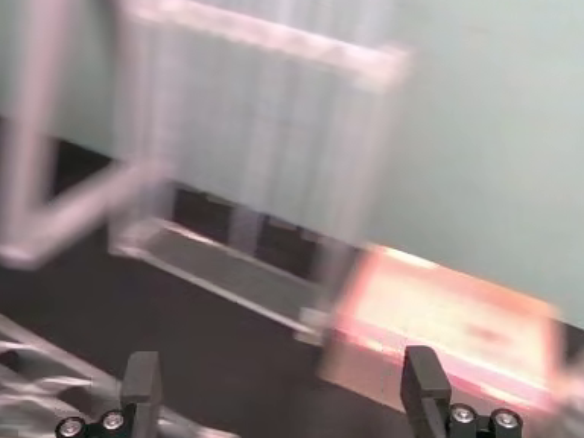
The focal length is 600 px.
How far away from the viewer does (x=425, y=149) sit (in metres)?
0.750

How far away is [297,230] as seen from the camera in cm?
49.7

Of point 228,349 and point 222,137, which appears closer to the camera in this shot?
point 228,349

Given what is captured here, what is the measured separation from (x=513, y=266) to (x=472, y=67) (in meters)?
0.263

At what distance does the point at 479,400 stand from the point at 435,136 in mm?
457

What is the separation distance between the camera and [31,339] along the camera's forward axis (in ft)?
1.139

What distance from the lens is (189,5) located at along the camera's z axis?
1.133 ft

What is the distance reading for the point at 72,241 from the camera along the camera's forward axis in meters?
0.429

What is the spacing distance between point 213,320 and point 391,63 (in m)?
0.194

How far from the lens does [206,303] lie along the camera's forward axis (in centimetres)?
40.1

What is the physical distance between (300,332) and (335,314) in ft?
0.103

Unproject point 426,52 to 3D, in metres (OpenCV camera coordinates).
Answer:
(0.154, -0.193, 0.697)

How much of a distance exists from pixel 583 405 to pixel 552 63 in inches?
17.01

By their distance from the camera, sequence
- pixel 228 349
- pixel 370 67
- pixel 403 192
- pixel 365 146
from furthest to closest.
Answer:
pixel 403 192, pixel 228 349, pixel 365 146, pixel 370 67

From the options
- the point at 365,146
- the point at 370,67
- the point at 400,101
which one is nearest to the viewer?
the point at 370,67

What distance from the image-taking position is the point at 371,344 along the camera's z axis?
341 millimetres

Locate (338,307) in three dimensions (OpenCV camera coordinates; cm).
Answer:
(3.1, 6.0, 41.7)

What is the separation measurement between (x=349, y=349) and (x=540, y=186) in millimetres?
468

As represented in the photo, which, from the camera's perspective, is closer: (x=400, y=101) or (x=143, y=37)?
(x=143, y=37)

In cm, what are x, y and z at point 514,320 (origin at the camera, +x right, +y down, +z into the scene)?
(12.7, 5.8, 36.1)

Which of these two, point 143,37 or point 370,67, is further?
point 143,37

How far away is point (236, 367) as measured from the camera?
1.180ft

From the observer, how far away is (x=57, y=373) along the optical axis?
12.98 inches
